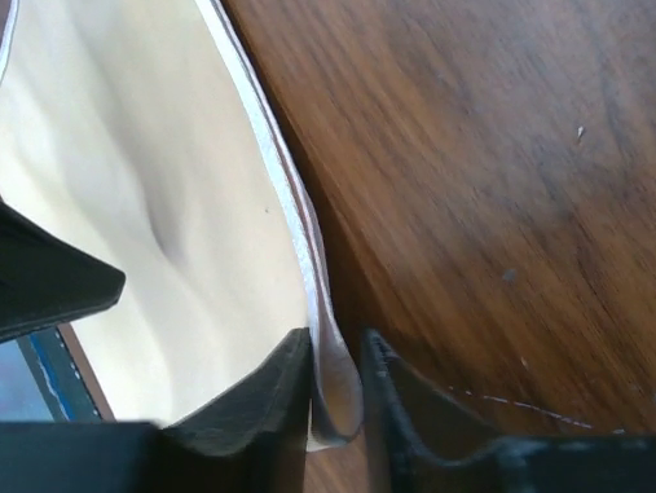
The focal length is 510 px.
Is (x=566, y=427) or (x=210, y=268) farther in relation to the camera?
(x=210, y=268)

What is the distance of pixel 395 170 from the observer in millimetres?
134

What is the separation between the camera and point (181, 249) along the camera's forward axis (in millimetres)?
214

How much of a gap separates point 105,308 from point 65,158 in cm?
11.8

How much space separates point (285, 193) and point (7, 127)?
0.809ft

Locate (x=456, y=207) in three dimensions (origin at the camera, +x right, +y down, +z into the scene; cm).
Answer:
(3.1, -0.9, 12.4)

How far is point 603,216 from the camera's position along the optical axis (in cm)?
10.1

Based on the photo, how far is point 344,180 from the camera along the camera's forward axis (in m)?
0.147

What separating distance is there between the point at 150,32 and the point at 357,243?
115 mm

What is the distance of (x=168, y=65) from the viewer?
0.189m

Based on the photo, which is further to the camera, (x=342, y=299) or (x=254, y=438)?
(x=342, y=299)

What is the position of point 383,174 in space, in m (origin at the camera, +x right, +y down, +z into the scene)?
(0.015, -0.019, 0.136)

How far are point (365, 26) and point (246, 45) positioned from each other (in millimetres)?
47

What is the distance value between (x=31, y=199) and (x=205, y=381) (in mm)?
176

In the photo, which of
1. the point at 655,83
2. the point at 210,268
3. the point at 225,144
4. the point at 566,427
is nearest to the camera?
the point at 655,83

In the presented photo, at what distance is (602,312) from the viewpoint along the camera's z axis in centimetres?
10.6

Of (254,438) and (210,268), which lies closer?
(254,438)

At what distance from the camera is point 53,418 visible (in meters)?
0.450

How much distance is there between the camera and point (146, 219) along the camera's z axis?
22.9 centimetres

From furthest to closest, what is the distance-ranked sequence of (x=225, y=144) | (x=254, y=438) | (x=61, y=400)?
(x=61, y=400) > (x=225, y=144) > (x=254, y=438)

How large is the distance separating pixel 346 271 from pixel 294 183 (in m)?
0.031

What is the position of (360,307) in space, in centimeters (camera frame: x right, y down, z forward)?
(1.0, 1.9, 15.6)

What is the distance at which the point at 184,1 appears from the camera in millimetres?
175
